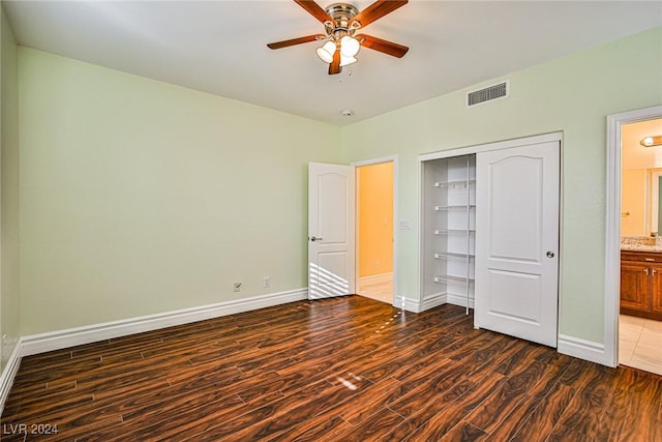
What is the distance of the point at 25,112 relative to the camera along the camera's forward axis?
9.51 feet

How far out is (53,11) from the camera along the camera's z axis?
2.39 m

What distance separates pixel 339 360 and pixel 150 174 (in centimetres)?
288

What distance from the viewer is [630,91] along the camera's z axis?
104 inches

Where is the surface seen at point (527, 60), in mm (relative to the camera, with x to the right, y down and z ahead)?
(1914, -1565, 3084)

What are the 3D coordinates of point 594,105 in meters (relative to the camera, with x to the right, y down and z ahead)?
(2.36, -1.04, 2.83)

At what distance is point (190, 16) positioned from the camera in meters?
2.42

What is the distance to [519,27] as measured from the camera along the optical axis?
100 inches

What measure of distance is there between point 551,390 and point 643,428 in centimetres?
51

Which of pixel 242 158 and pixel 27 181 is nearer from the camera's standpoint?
pixel 27 181

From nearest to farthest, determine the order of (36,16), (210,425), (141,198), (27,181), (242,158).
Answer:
(210,425) → (36,16) → (27,181) → (141,198) → (242,158)

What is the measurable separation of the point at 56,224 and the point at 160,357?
64.9 inches

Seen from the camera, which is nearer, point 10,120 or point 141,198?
point 10,120

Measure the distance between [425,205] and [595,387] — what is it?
2.55m

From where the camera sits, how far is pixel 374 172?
6.42 meters

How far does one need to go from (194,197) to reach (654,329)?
5.54 meters

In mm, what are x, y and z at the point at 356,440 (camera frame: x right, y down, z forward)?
(150, 1297, 1869)

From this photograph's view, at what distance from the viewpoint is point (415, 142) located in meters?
4.32

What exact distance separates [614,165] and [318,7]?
8.99 ft

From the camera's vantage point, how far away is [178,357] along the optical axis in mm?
2953

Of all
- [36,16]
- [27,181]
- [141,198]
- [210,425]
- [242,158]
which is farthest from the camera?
[242,158]

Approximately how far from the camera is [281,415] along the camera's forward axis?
210cm

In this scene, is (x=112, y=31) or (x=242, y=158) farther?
(x=242, y=158)
